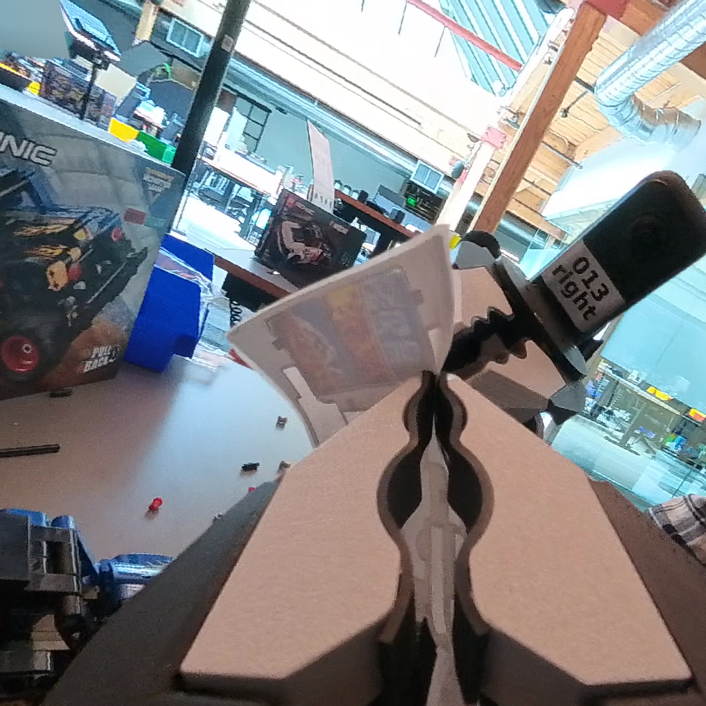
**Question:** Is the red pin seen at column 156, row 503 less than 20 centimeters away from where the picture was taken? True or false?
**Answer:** false

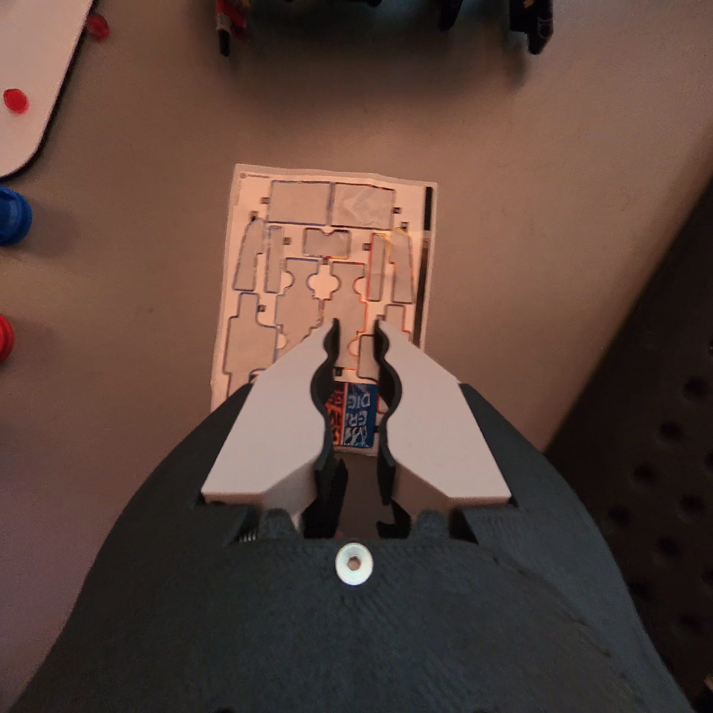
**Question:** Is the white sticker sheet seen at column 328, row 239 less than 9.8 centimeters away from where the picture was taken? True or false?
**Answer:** false

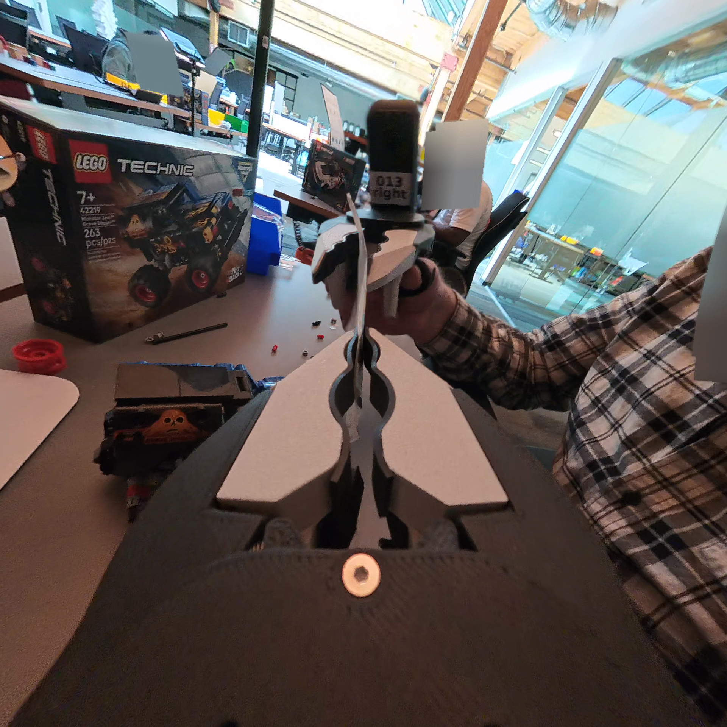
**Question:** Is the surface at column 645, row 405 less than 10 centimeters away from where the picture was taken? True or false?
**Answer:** false

